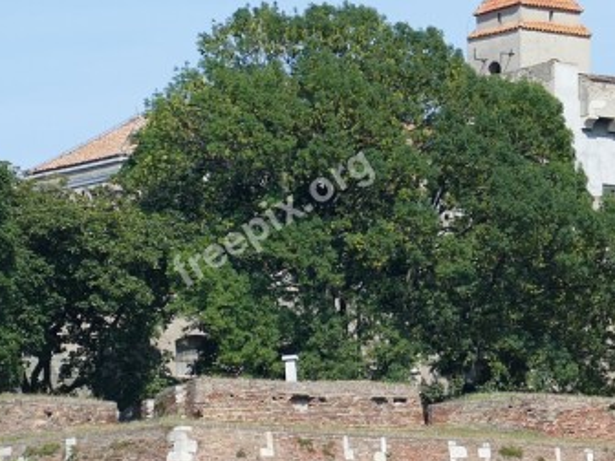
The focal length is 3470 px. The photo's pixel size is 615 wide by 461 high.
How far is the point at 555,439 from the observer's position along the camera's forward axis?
64.3m

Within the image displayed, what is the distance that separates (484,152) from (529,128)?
3.26m

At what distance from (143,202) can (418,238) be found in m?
6.97

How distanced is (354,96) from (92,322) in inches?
313

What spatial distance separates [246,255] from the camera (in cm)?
7026

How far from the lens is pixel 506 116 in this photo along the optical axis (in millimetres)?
73963

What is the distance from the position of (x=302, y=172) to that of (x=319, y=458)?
10334 mm

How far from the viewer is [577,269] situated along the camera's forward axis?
7060cm

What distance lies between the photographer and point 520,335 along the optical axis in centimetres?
7121

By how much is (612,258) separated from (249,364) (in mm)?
8505

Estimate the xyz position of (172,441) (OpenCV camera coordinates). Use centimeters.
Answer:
(-233, 366, 6003)

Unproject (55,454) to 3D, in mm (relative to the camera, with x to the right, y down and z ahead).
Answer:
(-4359, 3883, 60094)

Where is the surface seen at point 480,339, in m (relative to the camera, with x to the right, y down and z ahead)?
(3.53, 2.22, 70.84)

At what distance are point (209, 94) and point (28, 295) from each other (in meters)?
5.61

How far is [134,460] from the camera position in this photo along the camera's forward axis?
197 feet

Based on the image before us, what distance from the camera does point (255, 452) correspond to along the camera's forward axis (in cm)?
6092

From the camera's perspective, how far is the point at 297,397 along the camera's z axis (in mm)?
63245

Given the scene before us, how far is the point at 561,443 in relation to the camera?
63.8 m
